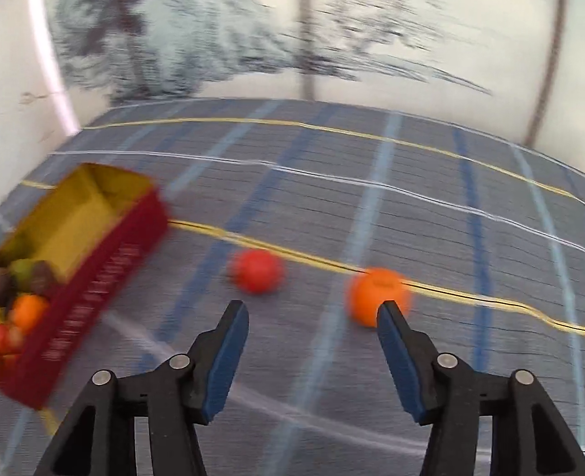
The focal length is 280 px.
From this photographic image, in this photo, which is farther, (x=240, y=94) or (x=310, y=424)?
(x=240, y=94)

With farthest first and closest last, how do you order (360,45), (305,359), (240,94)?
(240,94)
(360,45)
(305,359)

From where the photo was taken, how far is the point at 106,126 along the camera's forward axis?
0.505 m

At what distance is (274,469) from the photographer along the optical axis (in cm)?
11.4

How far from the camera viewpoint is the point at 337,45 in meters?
0.458

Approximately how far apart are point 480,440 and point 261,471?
0.128 m

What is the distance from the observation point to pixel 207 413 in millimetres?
61

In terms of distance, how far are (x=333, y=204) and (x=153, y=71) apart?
696mm

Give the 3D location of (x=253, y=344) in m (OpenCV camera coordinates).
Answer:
(-0.025, 0.067, 0.169)

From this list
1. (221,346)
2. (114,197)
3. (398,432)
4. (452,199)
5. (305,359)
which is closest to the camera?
(221,346)

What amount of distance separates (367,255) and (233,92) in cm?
57.4

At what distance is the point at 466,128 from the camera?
1.189ft

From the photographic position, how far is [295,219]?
24.2 centimetres

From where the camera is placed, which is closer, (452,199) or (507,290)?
(507,290)

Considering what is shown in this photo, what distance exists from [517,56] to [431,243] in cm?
44.8

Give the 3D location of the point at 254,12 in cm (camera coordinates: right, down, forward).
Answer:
(-9.0, -47.4, 44.7)

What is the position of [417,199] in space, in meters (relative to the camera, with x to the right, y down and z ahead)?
(0.120, -0.037, 0.250)

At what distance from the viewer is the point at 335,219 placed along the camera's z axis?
9.44 inches

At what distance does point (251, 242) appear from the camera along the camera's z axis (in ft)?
0.748

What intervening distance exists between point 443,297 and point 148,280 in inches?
9.02

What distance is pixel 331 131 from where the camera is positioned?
35.7 cm

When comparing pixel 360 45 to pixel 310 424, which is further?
pixel 360 45
